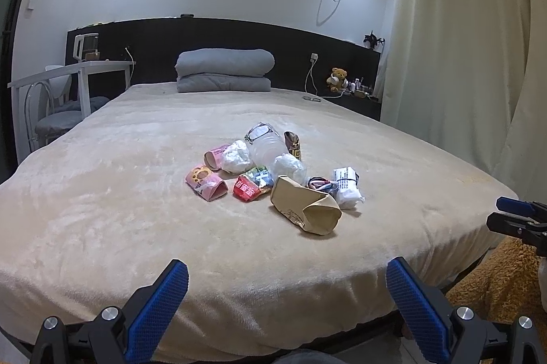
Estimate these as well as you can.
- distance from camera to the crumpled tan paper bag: 12 inches
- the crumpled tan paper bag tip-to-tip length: 4 inches
